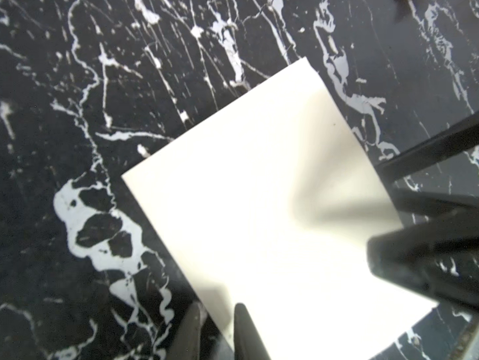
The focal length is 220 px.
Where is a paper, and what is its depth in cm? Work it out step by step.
Position in the image: (263, 198)
Endpoints: (213, 115), (368, 358)
Apparent size = √((368 − 213)² + (358 − 115)²) = 288 px
Physical size ≈ 15.3 cm
Distance from the camera = focal length × physical size ÷ apparent size = 220 × 15.3 ÷ 288 = 11.7 cm
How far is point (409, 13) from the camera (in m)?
0.180
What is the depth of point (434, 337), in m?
0.150
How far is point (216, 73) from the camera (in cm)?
11.4
